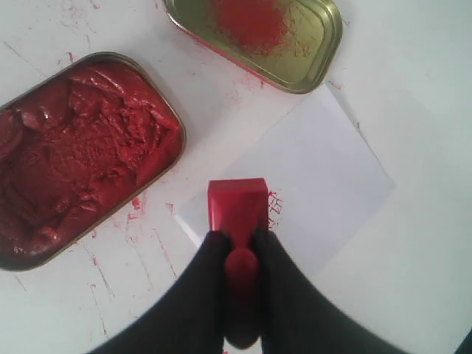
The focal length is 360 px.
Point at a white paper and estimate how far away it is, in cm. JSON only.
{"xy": [328, 184], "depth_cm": 28.4}
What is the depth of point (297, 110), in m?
0.281
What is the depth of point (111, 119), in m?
0.234
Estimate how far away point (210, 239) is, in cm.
10.7
